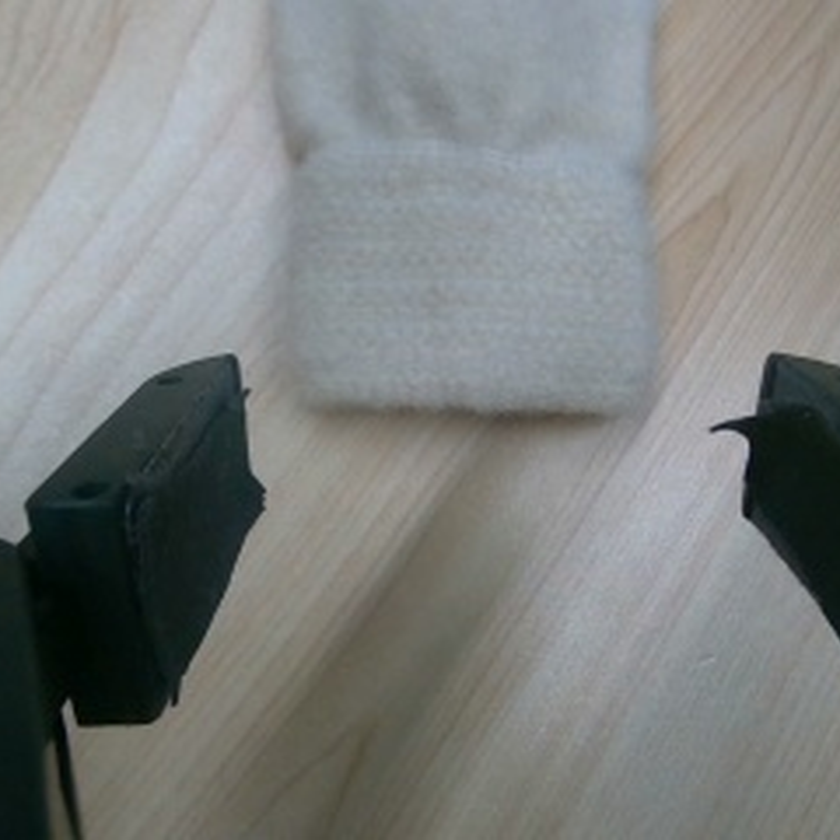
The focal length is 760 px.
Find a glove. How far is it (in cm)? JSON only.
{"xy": [470, 264], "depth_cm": 15.0}
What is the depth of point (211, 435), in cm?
9.0
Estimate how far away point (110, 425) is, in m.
0.085
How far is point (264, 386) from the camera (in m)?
0.157
